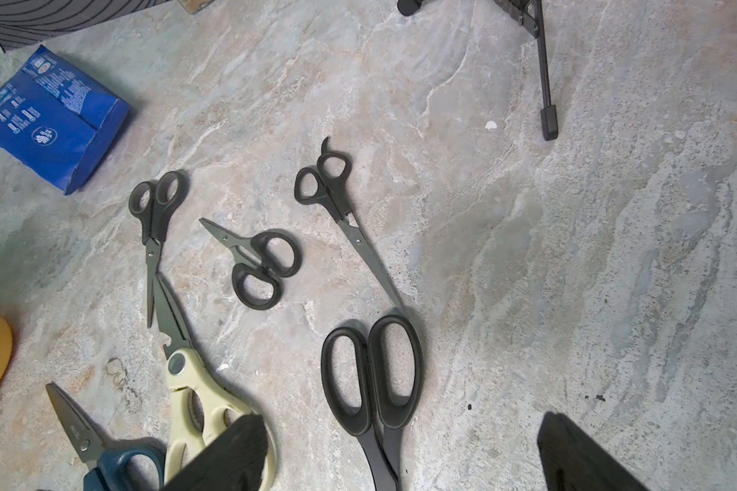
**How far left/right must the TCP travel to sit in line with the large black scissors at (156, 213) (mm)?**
About 225 mm left, I think.

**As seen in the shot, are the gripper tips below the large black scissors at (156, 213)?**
Yes.

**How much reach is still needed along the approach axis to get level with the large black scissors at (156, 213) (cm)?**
Looks like 21.2 cm.

